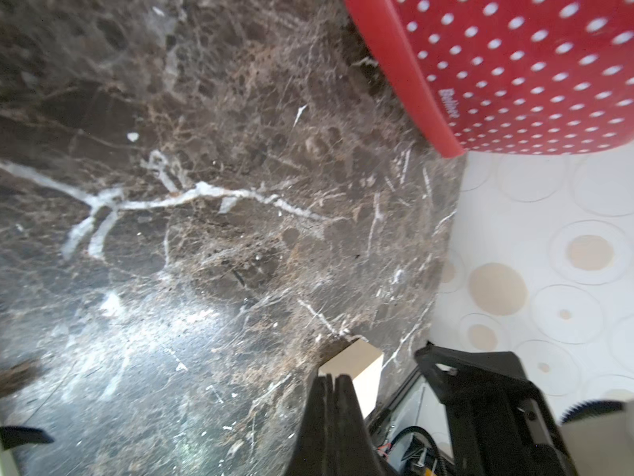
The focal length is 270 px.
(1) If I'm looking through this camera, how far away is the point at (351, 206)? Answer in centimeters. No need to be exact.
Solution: about 26 centimeters
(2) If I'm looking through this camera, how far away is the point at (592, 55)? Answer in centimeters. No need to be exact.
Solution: about 15 centimeters
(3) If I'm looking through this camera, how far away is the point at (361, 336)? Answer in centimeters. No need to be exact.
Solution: about 35 centimeters
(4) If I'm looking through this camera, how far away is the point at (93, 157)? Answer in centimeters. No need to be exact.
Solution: about 12 centimeters
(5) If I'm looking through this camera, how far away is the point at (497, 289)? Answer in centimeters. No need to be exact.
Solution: about 54 centimeters
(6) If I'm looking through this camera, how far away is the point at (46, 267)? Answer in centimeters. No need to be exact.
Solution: about 12 centimeters
